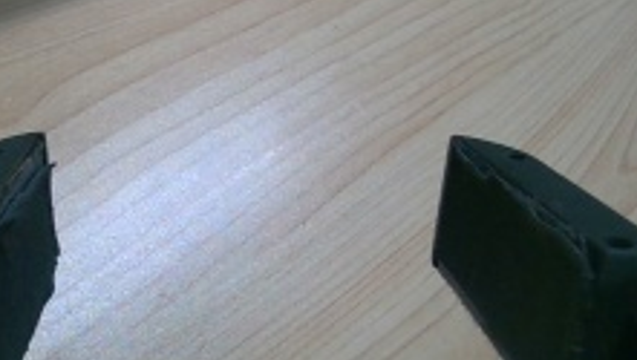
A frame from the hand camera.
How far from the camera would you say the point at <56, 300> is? Depth: 14.4 centimeters.
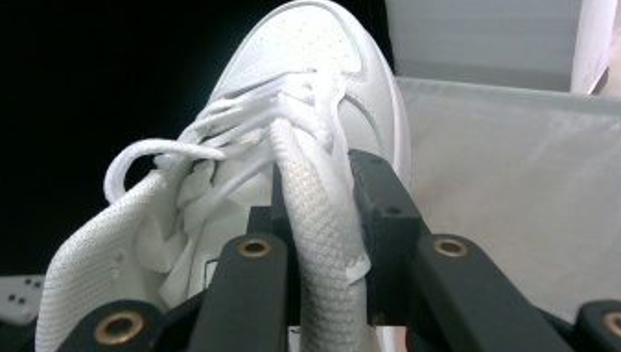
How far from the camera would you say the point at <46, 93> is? Depth: 97.4 centimeters.
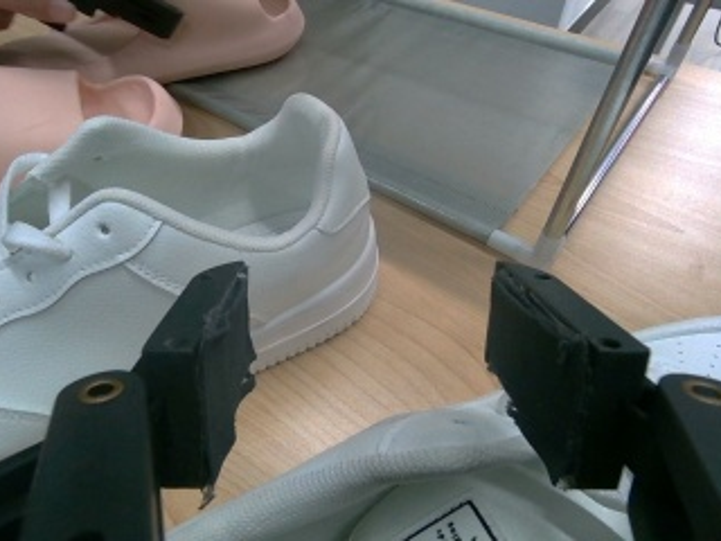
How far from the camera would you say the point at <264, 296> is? Depth: 19.5 centimeters.
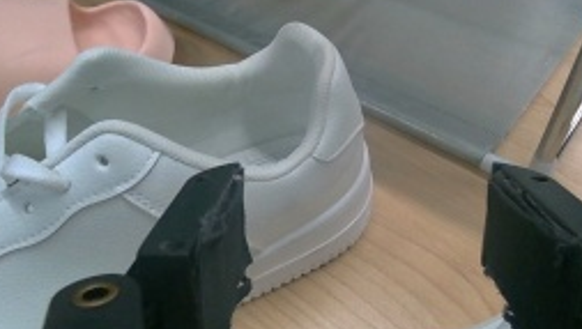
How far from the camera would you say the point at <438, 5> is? Depth: 39.9 centimeters.
